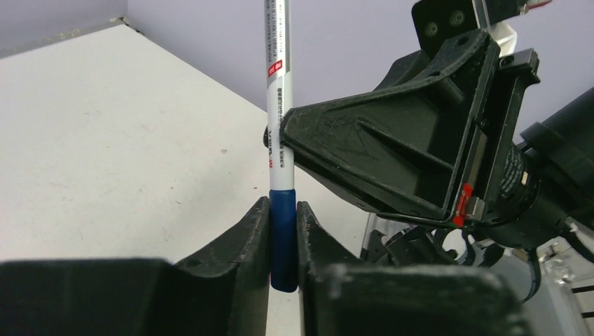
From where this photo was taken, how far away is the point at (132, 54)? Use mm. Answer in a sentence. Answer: Measured from the camera, the point at (132, 54) is 652 millimetres away.
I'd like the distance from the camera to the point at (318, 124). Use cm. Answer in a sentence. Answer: The point at (318, 124) lies at roughly 11.9 centimetres from the camera.
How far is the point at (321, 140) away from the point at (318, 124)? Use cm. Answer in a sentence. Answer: Going straight from the point at (321, 140) to the point at (318, 124) covers 0.6 centimetres.
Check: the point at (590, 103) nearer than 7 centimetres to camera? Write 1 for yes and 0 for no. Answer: 0
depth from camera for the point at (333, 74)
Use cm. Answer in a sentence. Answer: Along the camera's viewing axis, the point at (333, 74) is 65.6 centimetres out.
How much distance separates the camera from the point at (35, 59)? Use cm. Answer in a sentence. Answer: The camera sees the point at (35, 59) at a depth of 53.4 centimetres.
